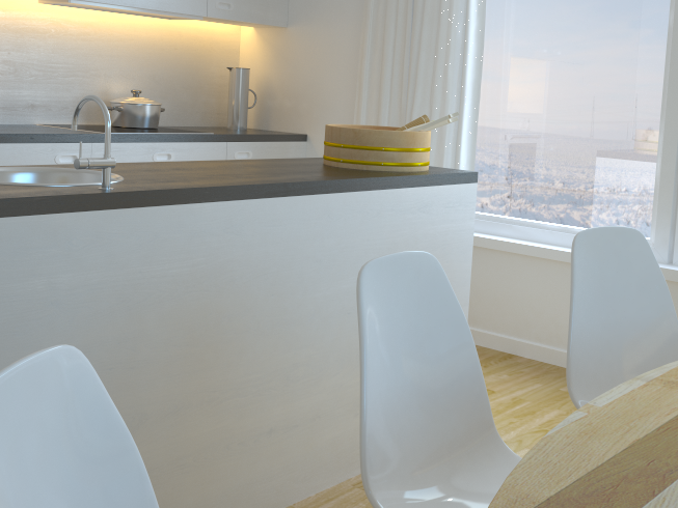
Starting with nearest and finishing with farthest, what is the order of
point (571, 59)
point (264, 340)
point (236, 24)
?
point (264, 340), point (571, 59), point (236, 24)

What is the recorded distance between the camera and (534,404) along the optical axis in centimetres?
372

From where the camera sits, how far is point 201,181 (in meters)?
2.43

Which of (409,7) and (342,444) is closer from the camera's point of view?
(342,444)

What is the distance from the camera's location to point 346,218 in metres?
2.74

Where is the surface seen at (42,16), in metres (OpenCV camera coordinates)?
(-1.45, -1.17, 4.49)

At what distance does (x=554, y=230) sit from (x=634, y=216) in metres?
0.40

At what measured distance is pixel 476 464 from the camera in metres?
1.88

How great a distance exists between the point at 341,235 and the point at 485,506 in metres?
1.14

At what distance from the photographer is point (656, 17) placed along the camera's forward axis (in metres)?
3.88

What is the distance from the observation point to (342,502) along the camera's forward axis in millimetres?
2795

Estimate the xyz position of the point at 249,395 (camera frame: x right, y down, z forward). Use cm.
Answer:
(-24, 38, 256)

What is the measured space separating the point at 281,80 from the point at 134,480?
4271 millimetres

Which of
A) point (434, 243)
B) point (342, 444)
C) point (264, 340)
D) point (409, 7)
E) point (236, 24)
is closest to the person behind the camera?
point (264, 340)

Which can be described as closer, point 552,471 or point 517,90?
point 552,471

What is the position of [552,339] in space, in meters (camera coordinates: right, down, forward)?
(1.00, 0.40, 4.29)

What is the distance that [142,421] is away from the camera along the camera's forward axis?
229 centimetres

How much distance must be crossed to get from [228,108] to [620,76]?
7.42ft

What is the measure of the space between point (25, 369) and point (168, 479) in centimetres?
143

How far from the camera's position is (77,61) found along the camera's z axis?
4674 mm

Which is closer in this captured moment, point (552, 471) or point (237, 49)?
point (552, 471)

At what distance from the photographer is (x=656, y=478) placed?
4.02 ft

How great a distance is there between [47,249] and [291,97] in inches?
132
